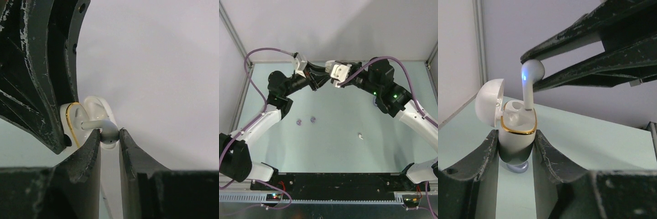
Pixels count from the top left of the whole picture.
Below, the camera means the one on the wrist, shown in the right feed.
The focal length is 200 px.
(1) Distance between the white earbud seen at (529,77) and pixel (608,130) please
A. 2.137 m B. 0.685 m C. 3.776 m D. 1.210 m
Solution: B
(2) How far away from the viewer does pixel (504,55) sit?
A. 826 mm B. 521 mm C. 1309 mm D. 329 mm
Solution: A
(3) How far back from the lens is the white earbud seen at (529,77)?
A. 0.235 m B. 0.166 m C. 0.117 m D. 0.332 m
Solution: C
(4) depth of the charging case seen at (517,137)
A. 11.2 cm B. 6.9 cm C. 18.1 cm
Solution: A
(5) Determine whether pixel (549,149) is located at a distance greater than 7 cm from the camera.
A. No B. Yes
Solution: B
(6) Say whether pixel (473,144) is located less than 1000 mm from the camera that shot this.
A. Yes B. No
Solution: A
